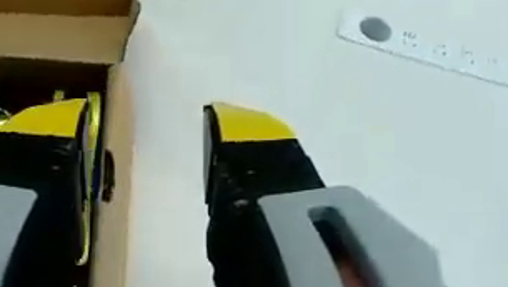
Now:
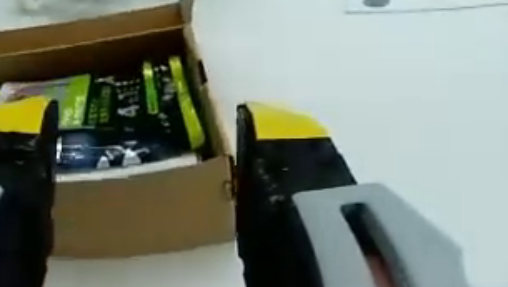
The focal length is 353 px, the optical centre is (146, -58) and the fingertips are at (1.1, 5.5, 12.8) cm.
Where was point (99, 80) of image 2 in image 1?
[0, 103]
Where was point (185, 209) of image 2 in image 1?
out of view
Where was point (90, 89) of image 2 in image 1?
out of view
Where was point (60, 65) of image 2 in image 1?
out of view
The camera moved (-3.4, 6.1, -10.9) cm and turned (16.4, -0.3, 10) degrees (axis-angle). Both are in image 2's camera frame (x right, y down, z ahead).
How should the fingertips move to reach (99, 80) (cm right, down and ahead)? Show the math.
Same point in image 1: (0, 103)
Lens distortion: too large to triangulate
Depth by eye: about 27.2 cm
Right of the camera: about -3.9 cm
Down from the camera: about 11.4 cm
From the fingertips = (right, down, depth) - fingertips = (-3.9, 11.4, 27.2) - (1.1, 5.5, 12.8) = (-5.0, 5.9, 14.4) cm
Between the fingers? no
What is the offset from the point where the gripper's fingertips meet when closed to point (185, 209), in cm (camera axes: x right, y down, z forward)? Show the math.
Same point in image 1: out of view, so can't triangulate
Depth by eye: about 14.5 cm
Right of the camera: about 2.0 cm
Down from the camera: about 13.9 cm
From the fingertips = (right, down, depth) - fingertips = (2.0, 13.9, 14.5) - (1.1, 5.5, 12.8) = (0.9, 8.4, 1.7) cm
Between the fingers? no
